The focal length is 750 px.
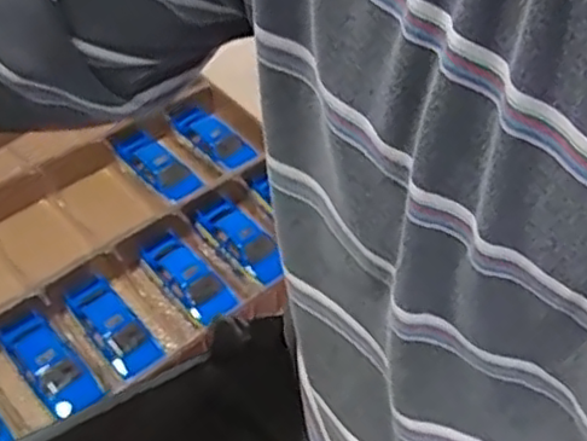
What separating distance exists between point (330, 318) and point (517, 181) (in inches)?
5.16

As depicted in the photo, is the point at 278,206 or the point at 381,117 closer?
the point at 381,117

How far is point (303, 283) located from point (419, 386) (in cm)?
7.2

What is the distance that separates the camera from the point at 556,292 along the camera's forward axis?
0.247 m

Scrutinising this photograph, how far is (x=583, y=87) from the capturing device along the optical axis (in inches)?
8.12

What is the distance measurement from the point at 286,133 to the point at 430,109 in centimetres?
7.3

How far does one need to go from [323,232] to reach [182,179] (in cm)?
58.3

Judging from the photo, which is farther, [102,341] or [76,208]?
[76,208]

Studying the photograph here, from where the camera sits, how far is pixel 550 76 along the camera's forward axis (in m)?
0.210

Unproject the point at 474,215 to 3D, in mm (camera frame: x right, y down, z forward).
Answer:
(60, -2, 248)

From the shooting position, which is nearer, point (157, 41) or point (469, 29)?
point (469, 29)

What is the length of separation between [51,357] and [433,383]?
1.650 ft

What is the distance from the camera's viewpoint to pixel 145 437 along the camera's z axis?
479 millimetres

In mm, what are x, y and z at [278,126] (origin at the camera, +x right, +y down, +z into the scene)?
(-6, -36, 291)

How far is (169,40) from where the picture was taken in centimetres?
31.6

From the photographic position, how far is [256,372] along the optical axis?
1.622 ft

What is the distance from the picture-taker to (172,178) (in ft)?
2.860

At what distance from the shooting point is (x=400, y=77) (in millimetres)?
239

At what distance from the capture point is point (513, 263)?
0.248 meters

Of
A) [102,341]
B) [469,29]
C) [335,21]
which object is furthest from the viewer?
[102,341]

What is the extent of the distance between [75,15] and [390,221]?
0.142 metres

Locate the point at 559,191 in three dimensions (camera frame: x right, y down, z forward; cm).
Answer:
(8.1, -0.9, 22.5)

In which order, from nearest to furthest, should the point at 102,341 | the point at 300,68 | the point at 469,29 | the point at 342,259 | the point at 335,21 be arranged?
the point at 469,29 → the point at 335,21 → the point at 300,68 → the point at 342,259 → the point at 102,341
